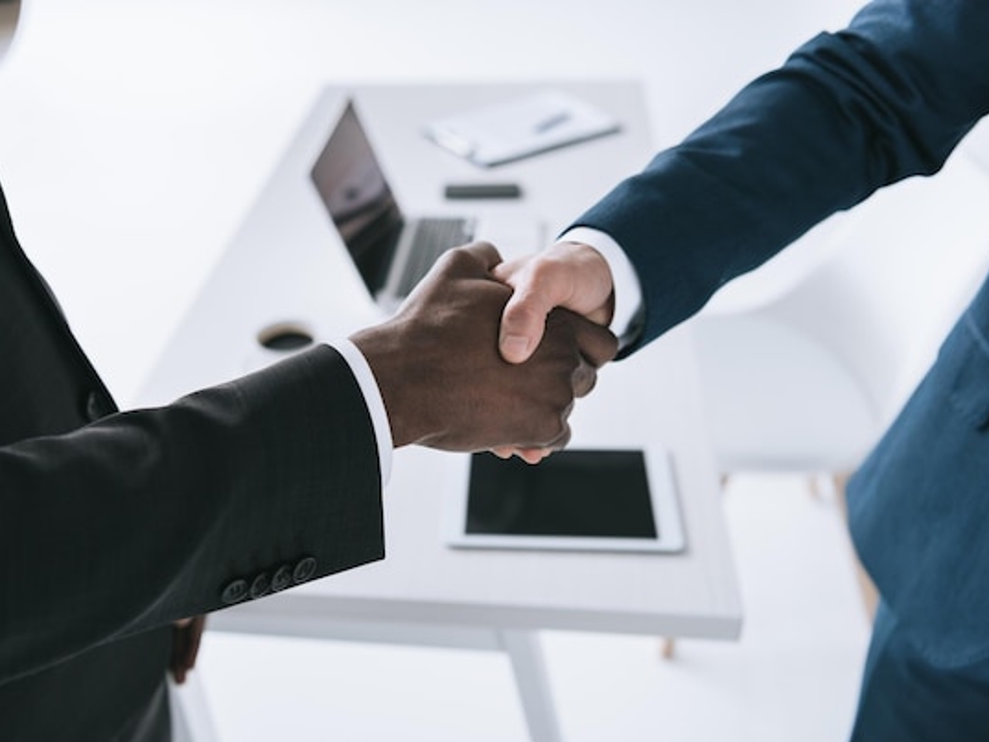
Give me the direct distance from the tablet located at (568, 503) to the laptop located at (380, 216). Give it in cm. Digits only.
59
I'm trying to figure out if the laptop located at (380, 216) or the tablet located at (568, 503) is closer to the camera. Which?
tablet
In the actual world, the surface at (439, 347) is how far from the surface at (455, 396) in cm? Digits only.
4
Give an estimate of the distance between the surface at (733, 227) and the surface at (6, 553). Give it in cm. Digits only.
75
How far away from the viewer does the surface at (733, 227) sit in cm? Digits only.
149
